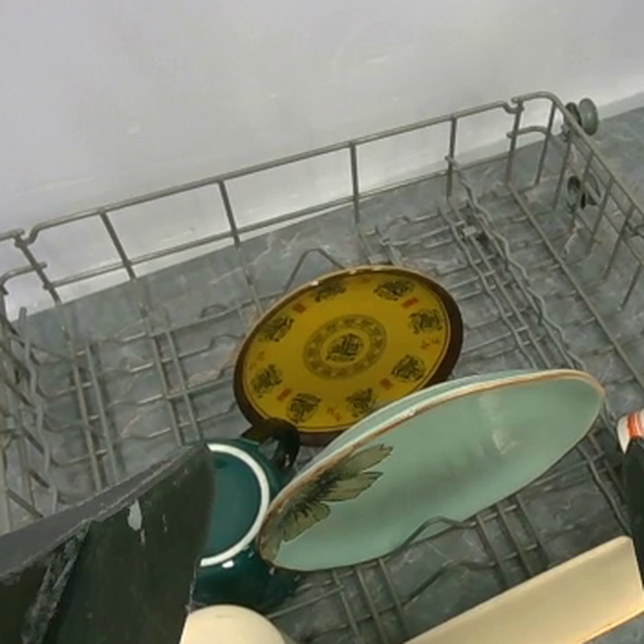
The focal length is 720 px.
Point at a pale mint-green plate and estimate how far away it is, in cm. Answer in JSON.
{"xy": [445, 450], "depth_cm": 39.6}
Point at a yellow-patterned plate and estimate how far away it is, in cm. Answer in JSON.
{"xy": [364, 335], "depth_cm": 46.2}
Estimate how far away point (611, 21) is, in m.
0.652
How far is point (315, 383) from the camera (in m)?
0.475
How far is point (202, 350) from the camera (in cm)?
54.9
